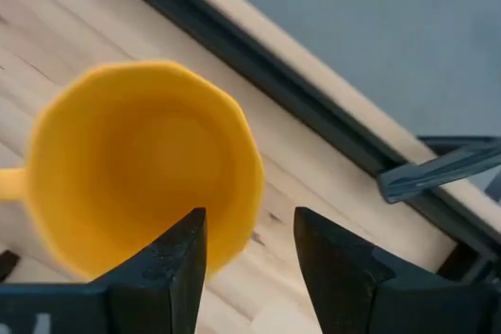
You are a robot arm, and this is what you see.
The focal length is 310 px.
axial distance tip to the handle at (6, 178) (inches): 1
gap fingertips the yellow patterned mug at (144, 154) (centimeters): 10
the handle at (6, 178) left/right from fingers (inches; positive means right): -4
